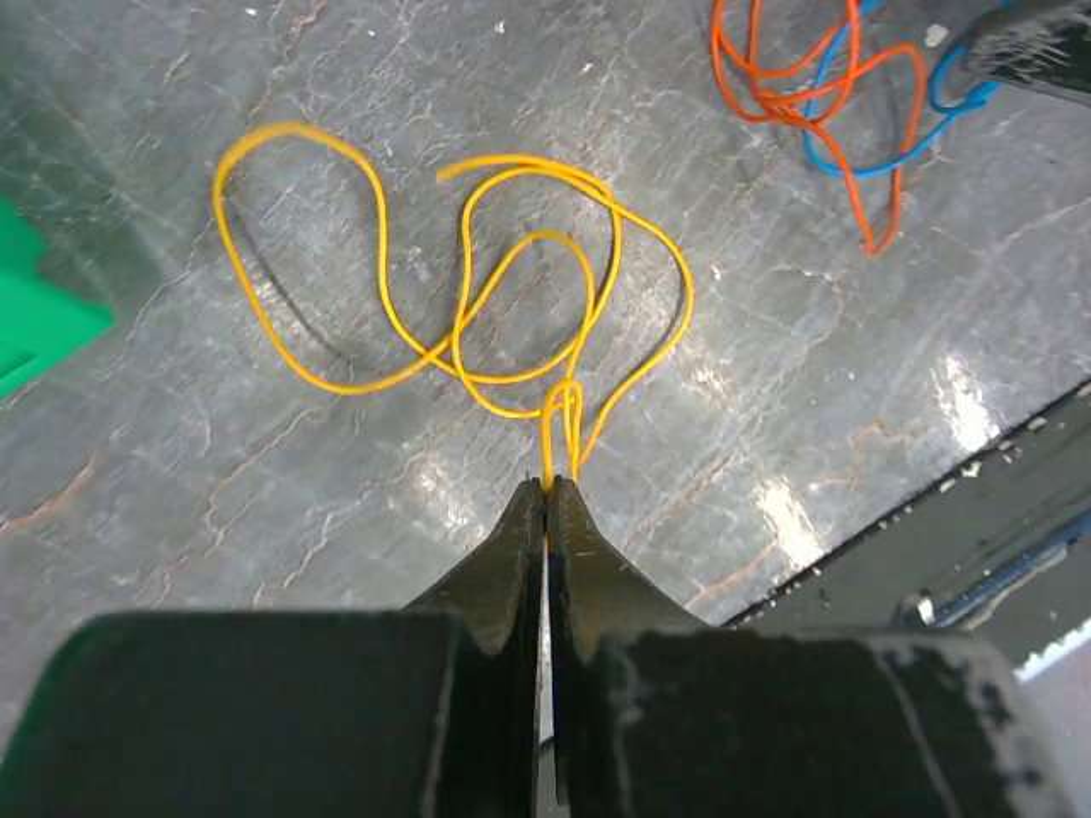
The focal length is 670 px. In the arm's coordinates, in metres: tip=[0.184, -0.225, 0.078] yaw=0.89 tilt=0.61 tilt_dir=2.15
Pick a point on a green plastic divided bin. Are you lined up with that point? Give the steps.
Green plastic divided bin: pixel (46, 324)
Where the gripper would land if lowered vertically: (503, 412)
Offset right in the picture ≈ -0.105 m
Offset up in the picture ≈ 0.039 m
Picture right, in the arm's axes = (cos(yaw), sin(yaw)) = (cos(0.89), sin(0.89)) = (0.629, 0.777)
Picture up, in the arm's axes = (-sin(yaw), cos(yaw)) = (-0.777, 0.629)
Move = offset right × picture right + offset up × picture up = -0.105 × (0.629, 0.777) + 0.039 × (-0.777, 0.629) = (-0.096, -0.057) m
Goal = tip + move = (0.184, -0.225) + (-0.096, -0.057) = (0.088, -0.282) m
Distance to move = √((-0.096)² + (-0.057)²) = 0.112 m
Lined up (within 0.02 m)? 0.112 ≥ 0.02, so no
